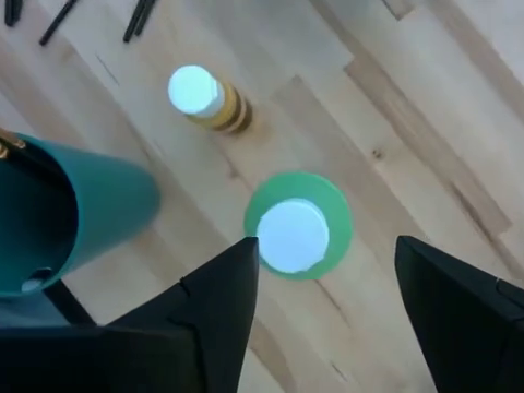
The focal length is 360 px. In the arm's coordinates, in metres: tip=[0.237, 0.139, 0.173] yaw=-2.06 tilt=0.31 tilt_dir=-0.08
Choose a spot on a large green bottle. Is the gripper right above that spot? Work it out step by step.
Large green bottle: pixel (295, 236)
Going straight down, the gripper lands at: (339, 228)
Offset right in the picture: about -0.016 m
Offset up in the picture: about 0.000 m
Picture right, in the arm's axes = (cos(yaw), sin(yaw)) = (cos(-2.06), sin(-2.06)) = (-0.470, -0.883)
Picture up, in the arm's axes = (-sin(yaw), cos(yaw)) = (0.883, -0.470)
Move = offset right * picture right + offset up * picture up = -0.016 * (-0.470, -0.883) + 0.000 * (0.883, -0.470) = (0.008, 0.014) m
Goal = tip + move = (0.237, 0.139) + (0.008, 0.014) = (0.245, 0.153) m
Distance to move = sqrt(0.008^2 + 0.014^2) = 0.016 m
Lined up (within 0.02 m)? 0.016 < 0.02, so yes
